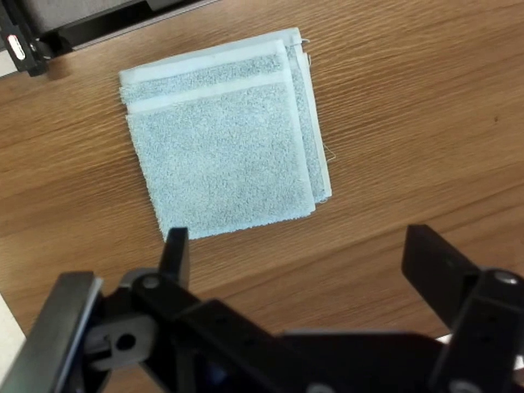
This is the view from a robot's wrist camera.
Would you mind estimating how wide the towel at (221,147) is in cm? A rough figure will do. Best guess: 17 cm.
What distance separates the table at (439,142) from the camera in cm? A rough figure will do. The table at (439,142) sits about 41 cm away.
What distance separates the towel at (221,147) from the camera in cm? A rough figure will do. It's about 37 cm away.
